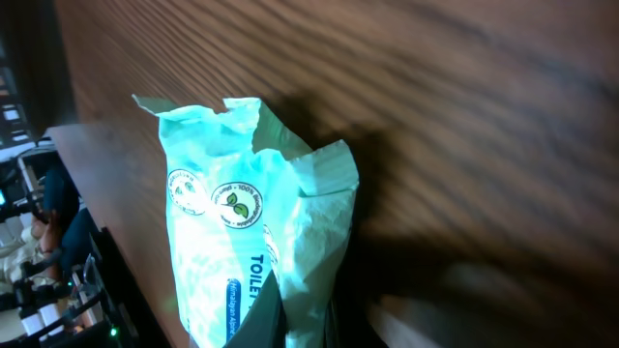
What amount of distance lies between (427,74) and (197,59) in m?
0.100

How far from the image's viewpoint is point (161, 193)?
0.210 m

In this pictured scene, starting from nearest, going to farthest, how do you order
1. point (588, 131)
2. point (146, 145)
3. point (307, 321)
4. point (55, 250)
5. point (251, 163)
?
point (588, 131) → point (307, 321) → point (251, 163) → point (146, 145) → point (55, 250)

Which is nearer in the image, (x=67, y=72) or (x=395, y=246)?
(x=395, y=246)

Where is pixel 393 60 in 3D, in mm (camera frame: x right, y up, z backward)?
(20, 25, -71)

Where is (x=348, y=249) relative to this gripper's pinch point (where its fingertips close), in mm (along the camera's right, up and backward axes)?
(13, 11, -3)

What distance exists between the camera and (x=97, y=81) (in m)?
0.249

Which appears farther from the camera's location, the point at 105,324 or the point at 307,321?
the point at 105,324

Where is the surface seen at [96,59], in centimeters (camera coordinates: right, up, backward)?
(-15.9, 8.6, -23.5)

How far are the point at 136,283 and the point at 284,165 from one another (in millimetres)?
349

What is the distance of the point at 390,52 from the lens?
0.232 feet

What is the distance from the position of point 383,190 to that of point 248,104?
0.161 ft

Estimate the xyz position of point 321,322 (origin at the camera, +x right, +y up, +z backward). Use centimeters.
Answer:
(0.4, -3.5, -7.3)

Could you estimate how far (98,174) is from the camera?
13.53 inches

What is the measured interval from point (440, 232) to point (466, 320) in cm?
2.3

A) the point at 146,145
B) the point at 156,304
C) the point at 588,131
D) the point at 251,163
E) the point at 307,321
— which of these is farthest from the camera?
the point at 156,304

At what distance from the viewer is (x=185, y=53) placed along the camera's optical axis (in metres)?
0.137

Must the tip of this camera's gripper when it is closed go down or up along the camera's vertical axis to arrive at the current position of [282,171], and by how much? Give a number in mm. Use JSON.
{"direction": "up", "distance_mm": 35}

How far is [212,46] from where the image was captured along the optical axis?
121 millimetres

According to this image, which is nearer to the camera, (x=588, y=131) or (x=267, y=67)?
(x=588, y=131)

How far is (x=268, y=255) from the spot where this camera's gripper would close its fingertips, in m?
0.015

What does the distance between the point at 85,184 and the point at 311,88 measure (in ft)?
1.455

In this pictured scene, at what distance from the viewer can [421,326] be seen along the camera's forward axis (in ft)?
0.278

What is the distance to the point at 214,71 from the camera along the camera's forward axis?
0.124 m

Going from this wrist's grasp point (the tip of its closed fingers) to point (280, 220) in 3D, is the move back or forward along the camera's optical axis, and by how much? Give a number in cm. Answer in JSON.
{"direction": "back", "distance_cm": 2.2}

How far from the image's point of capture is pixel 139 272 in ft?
1.054

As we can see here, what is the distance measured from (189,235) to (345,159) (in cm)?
6.5
